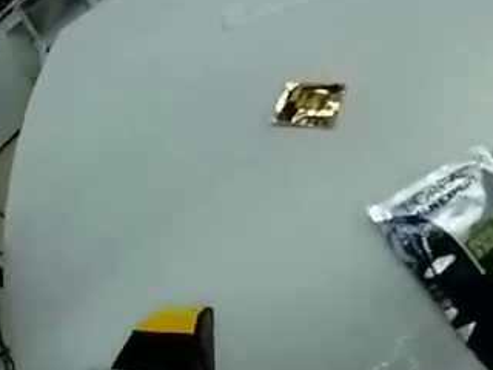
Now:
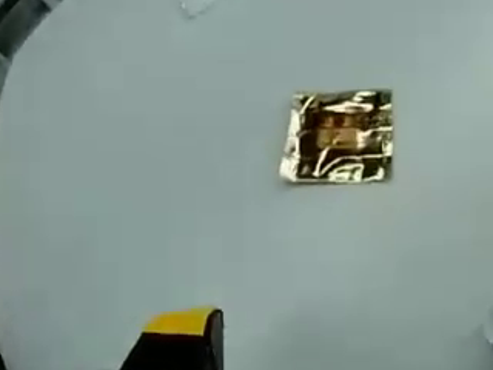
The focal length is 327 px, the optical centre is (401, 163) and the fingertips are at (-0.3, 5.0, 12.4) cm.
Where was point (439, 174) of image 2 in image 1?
[363, 129]
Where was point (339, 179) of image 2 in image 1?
[304, 125]
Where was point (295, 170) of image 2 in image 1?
[277, 118]
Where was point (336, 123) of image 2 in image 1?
[309, 96]
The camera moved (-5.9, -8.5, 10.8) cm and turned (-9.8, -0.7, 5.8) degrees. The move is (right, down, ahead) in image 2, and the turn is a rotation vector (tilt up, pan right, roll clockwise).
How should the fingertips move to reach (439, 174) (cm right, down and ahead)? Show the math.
In image 1: (363, 129)
Lens distortion: small
Without the rotation = (363, 129) rotated by (9.8, 0.7, -5.8) degrees = (360, 75)
Shift in y = 75 - 174 = -99 px
Pixels from centre = 75 - 163 = -88 px
Depth = (focal length * move down - pixels from centre * move ahead) / shift = (327 * (-8.5) - (-88) * 10.8) / (-99) = (-2779.5 - (-950.4)) / (-99) = -1829.1 / (-99) = 18.5 cm
Right of the camera = (x - centre x) * depth / focal length = (439 - 401) * 18.5 / 327 = 2.1 cm
Down from the camera = (y - centre y) * depth / focal length = (174 - 163) * 18.5 / 327 = 0.6 cm
From the fingertips = (right, down, depth) - fingertips = (2.1, 0.6, 18.5) - (-0.3, 5.0, 12.4) = (2.4, -4.4, 6.1) cm
If I closed now, would that point be between the fingertips? no
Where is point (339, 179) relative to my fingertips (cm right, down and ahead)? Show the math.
In image 1: (304, 125)
Lens distortion: small
Without the rotation = (304, 125) rotated by (9.8, 0.7, -5.8) degrees = (299, 77)
Shift in y = 77 - 179 = -102 px
Pixels from centre = 77 - 163 = -86 px
Depth = (focal length * move down - pixels from centre * move ahead) / shift = (327 * (-8.5) - (-86) * 10.8) / (-102) = (-2779.5 - (-928.8)) / (-102) = -1850.7 / (-102) = 18.1 cm
Right of the camera = (x - centre x) * depth / focal length = (339 - 401) * 18.1 / 327 = -3.4 cm
Down from the camera = (y - centre y) * depth / focal length = (179 - 163) * 18.1 / 327 = 0.9 cm
From the fingertips = (right, down, depth) - fingertips = (-3.4, 0.9, 18.1) - (-0.3, 5.0, 12.4) = (-3.1, -4.1, 5.7) cm
If I closed now, would that point be between the fingertips? no
